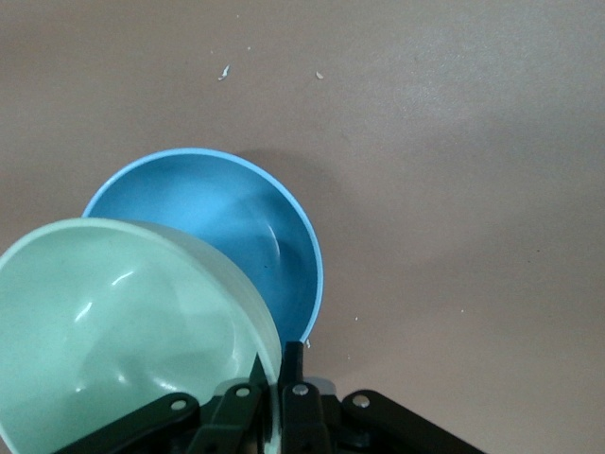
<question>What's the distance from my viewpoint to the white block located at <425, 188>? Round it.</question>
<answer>No white block in view.</answer>
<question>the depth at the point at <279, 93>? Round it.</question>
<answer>~23 cm.</answer>
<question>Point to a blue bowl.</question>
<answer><228, 218></answer>
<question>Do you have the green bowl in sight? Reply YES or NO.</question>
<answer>YES.</answer>
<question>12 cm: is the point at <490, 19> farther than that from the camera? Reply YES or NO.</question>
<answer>YES.</answer>
